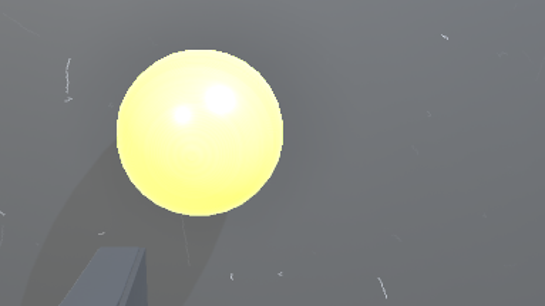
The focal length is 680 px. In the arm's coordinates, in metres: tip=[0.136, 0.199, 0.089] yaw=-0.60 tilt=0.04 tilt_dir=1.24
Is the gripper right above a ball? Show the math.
Ball: at (199, 133)
Spot straight below the gripper: (321, 134)
Offset right in the picture ≈ -0.047 m
Offset up in the picture ≈ 0.017 m
Picture right, in the arm's axes = (cos(yaw), sin(yaw)) = (cos(-0.60), sin(-0.60)) = (0.825, -0.565)
Picture up, in the arm's axes = (-sin(yaw), cos(yaw)) = (0.565, 0.825)
Move = offset right × picture right + offset up × picture up = -0.047 × (0.825, -0.565) + 0.017 × (0.565, 0.825) = (-0.029, 0.041) m
Target = tip + move = (0.136, 0.199) + (-0.029, 0.041) = (0.107, 0.240) m
Length of the move = √((-0.029)² + 0.041²) = 0.050 m
Lined up (within 0.02 m)? 0.050 ≥ 0.02, so no
